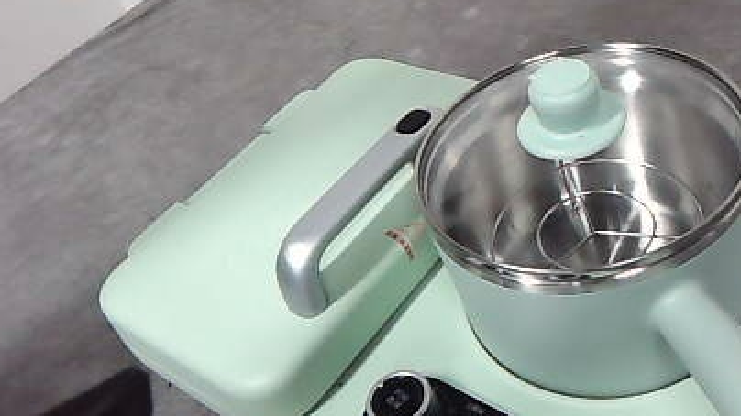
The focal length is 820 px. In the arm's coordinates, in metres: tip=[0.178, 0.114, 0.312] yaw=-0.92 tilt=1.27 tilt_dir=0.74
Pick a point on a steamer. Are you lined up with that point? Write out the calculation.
Steamer: pixel (587, 308)
Spot straight below the gripper: below the image
Error right in the image: about 0.009 m
Error up in the image: about 0.158 m
Image right, in the arm's axes = (cos(yaw), sin(yaw)) = (cos(-0.92), sin(-0.92)) = (0.606, -0.796)
Image up, in the arm's axes = (-sin(yaw), cos(yaw)) = (0.796, 0.606)
Move = error right * image right + error up * image up = 0.009 * (0.606, -0.796) + 0.158 * (0.796, 0.606) = (0.131, 0.089) m
New position = tip + move = (0.178, 0.114) + (0.131, 0.089) = (0.309, 0.203) m
Length of the move = sqrt(0.131^2 + 0.089^2) = 0.158 m
Lined up (within 0.02 m)? 0.158 >= 0.02, so no
